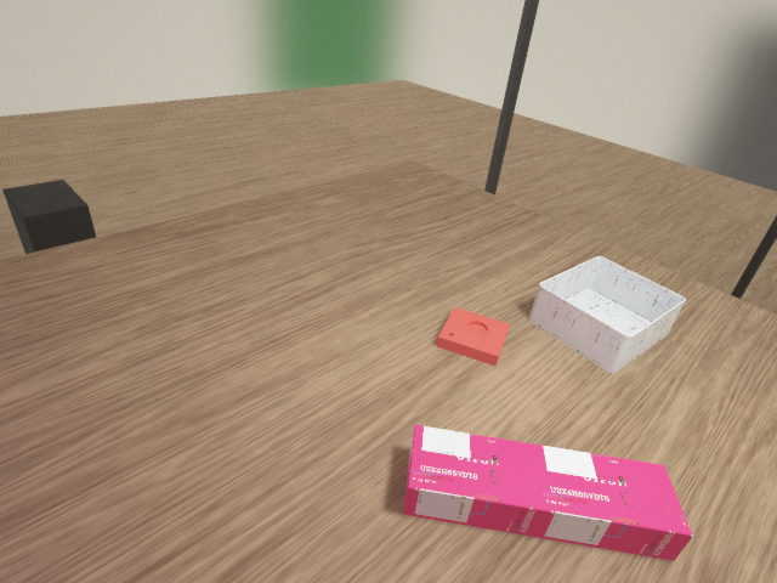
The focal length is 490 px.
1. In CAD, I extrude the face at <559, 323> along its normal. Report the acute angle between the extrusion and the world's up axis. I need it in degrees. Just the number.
90
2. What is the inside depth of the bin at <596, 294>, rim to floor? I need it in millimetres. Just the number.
59
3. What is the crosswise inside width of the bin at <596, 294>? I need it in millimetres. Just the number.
135
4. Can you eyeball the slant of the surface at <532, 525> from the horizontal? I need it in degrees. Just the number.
90
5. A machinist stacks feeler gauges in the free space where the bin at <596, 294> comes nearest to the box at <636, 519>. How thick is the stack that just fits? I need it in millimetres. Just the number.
172
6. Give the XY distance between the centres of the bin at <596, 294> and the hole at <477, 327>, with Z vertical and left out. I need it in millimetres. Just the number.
194
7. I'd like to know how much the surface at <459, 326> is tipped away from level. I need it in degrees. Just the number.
0
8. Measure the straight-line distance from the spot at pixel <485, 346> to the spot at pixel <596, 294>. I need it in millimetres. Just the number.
271
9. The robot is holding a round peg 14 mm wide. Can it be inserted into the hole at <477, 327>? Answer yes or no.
yes
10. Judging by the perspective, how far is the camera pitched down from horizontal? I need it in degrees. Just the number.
34
